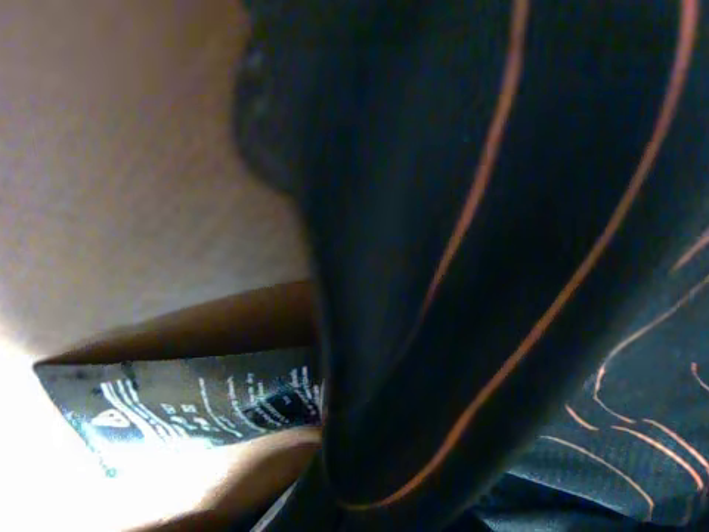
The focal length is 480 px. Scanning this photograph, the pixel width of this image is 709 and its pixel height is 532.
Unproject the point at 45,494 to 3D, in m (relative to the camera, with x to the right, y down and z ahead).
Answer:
(-0.057, 0.042, 0.090)

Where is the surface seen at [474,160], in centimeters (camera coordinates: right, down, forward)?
(1.6, -1.4, 6.3)

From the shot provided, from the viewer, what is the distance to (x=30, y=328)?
6.8 cm

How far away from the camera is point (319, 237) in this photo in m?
0.066

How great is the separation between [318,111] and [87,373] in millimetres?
52

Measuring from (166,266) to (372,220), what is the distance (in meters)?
0.028

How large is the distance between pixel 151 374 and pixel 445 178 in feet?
0.173

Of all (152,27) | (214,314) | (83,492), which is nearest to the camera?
(152,27)

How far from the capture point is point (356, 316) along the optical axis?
7.4 centimetres

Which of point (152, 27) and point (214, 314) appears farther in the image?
point (214, 314)

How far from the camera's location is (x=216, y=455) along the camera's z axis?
3.49 inches

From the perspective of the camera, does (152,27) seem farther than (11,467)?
No

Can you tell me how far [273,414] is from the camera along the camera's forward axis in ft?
0.273

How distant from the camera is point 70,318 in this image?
0.222 ft

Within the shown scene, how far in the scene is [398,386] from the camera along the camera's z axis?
81 millimetres

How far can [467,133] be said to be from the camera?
0.060 m

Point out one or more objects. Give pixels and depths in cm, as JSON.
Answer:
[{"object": "printed label", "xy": [194, 399], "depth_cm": 7.8}]
